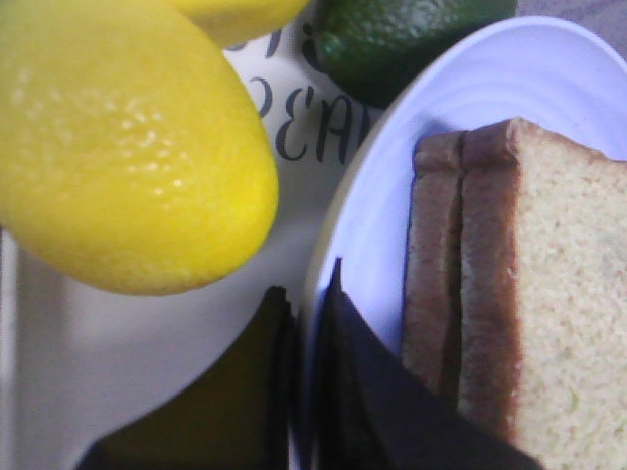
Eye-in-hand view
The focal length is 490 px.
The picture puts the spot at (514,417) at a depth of 6 in.
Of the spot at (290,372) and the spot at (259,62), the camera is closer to the spot at (290,372).
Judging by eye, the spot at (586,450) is 6 in from the camera.
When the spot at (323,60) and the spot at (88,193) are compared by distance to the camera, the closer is the spot at (88,193).
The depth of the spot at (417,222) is 7 in.
